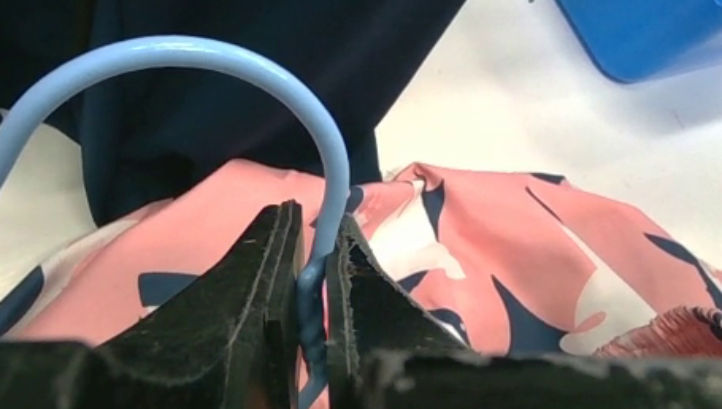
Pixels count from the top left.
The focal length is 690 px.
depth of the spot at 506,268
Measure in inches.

14.9 inches

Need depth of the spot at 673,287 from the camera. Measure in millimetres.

358 millimetres

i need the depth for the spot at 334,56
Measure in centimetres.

24.3 centimetres

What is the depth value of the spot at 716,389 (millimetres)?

35 millimetres

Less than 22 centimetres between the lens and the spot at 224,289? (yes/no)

Yes

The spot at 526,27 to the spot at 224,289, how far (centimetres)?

45.9 centimetres

